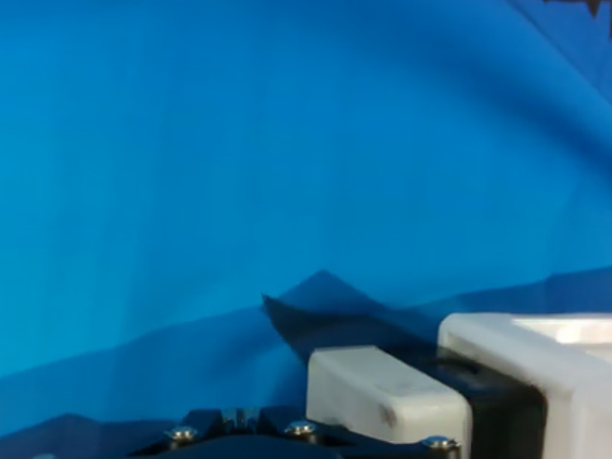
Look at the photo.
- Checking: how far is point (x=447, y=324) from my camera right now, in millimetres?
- 320 millimetres
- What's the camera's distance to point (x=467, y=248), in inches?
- 13.1 inches
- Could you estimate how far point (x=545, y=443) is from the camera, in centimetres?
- 24.2 centimetres
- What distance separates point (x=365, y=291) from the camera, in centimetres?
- 32.1 centimetres
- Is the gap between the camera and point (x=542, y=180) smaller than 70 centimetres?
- yes
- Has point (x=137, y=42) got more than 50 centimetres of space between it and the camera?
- no
